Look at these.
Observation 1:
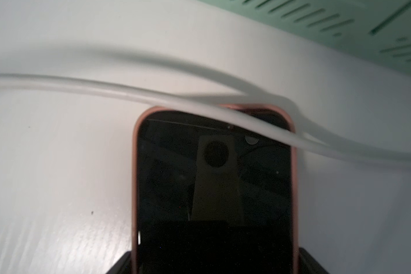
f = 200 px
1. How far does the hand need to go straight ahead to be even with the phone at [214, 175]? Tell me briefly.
Something like 0.3 inches.
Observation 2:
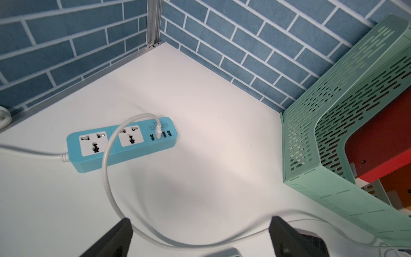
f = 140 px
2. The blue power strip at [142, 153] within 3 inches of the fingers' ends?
nope
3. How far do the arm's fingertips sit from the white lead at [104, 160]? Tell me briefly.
Looks like 5.4 inches.
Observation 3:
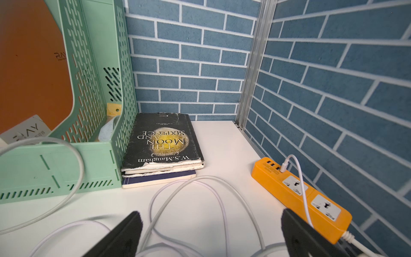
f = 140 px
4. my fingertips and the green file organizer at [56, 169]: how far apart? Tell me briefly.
9.9 inches from the fingertips.
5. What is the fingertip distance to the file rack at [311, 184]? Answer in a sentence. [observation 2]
It measures 12.2 inches.
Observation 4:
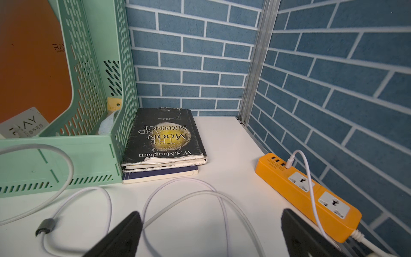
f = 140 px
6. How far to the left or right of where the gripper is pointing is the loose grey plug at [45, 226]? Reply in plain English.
For the loose grey plug at [45, 226]: 8.0 inches to the left.
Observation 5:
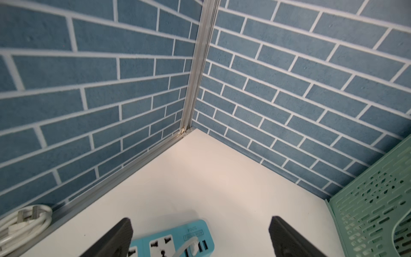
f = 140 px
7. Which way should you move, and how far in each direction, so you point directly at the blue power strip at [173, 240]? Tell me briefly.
Just 1.7 inches to the left and 6.1 inches down.
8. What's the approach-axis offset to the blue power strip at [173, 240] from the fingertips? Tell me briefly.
2.9 inches forward.
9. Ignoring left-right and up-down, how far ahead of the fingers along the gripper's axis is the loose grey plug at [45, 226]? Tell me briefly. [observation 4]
Close to 1.9 inches.
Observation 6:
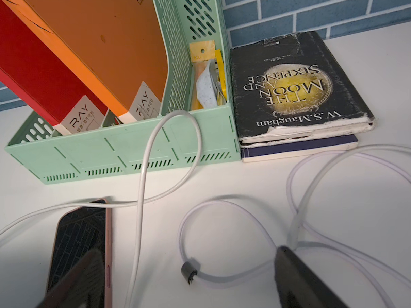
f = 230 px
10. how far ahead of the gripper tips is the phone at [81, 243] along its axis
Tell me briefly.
Estimated 5.1 inches.
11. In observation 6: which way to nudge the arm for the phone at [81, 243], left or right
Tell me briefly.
Left!
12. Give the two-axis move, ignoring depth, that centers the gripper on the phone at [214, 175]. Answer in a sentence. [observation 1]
Slide 0.1 inches to the right and 1.5 inches up.
